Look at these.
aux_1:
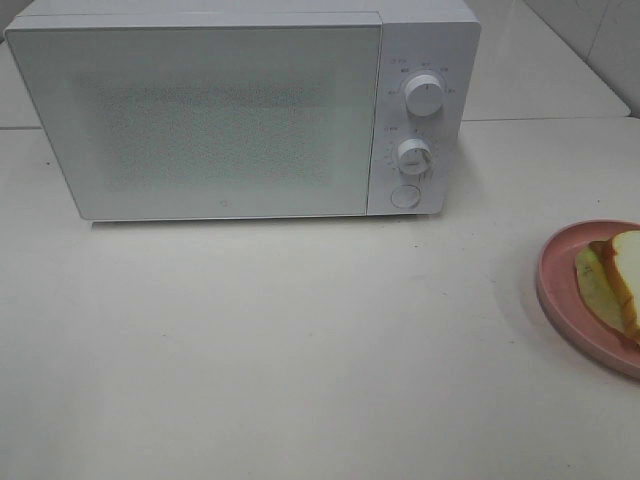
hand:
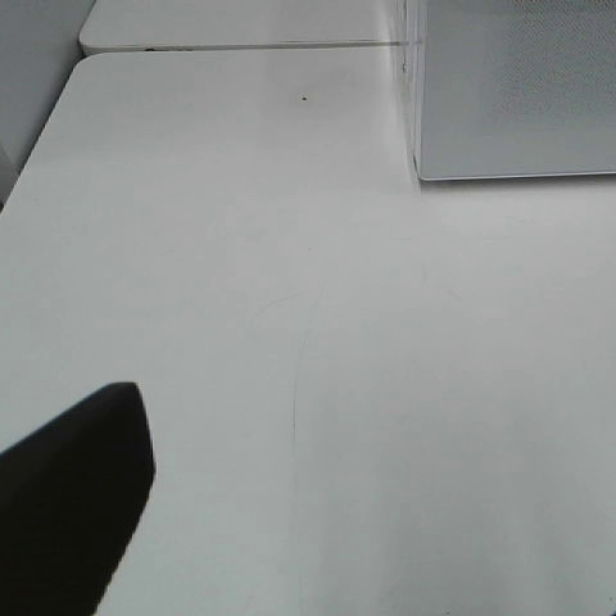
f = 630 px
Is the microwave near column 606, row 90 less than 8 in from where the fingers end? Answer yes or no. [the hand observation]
No.
